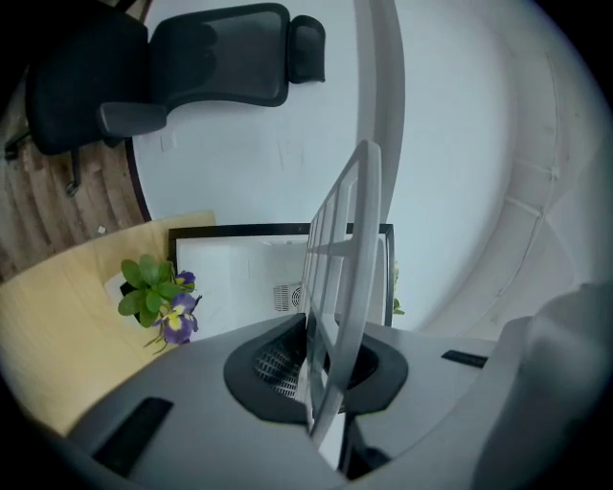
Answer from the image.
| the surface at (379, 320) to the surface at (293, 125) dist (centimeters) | 75.3 |
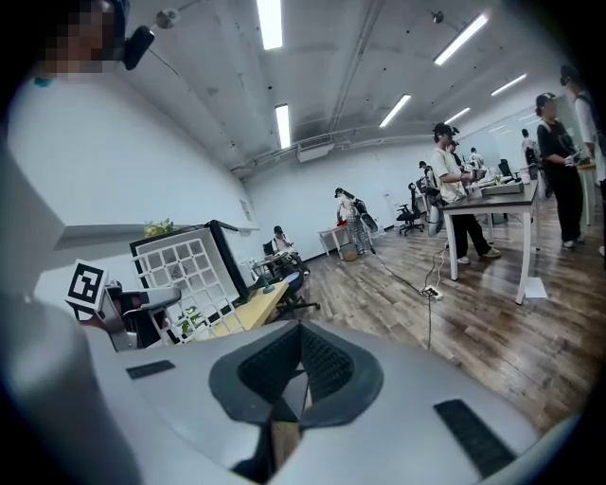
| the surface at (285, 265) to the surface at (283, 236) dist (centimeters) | 72.3 |
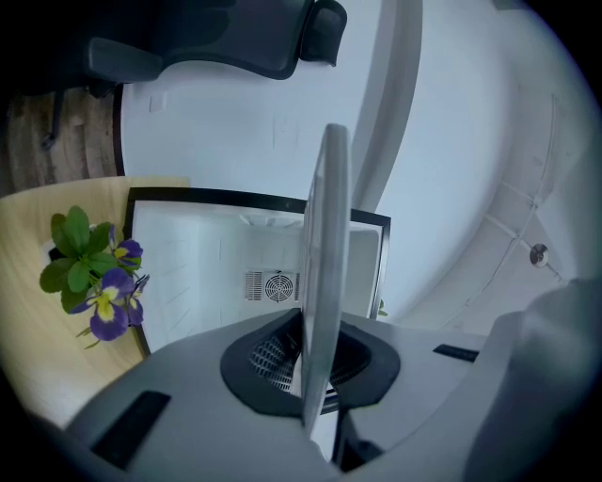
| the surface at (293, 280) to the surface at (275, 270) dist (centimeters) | 6.0 |
